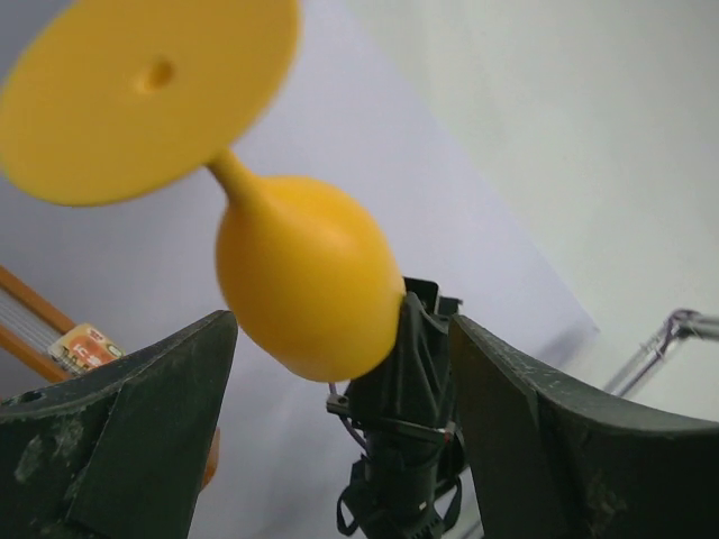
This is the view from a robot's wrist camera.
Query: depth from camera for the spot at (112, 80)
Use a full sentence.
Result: The spot at (112, 80) has a depth from the camera of 9.4 centimetres.
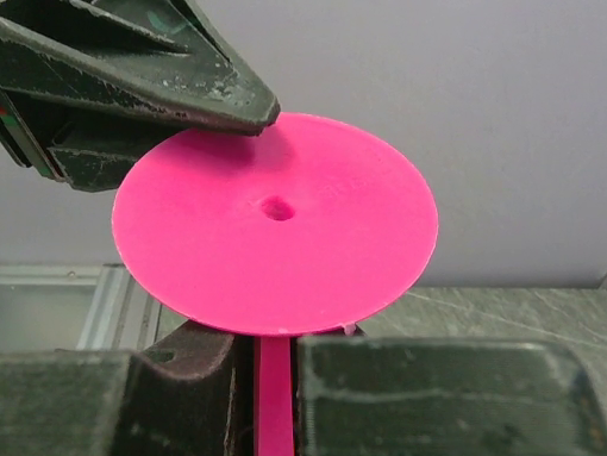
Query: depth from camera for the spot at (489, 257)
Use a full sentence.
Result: The spot at (489, 257) has a depth from the camera of 73.5 centimetres.
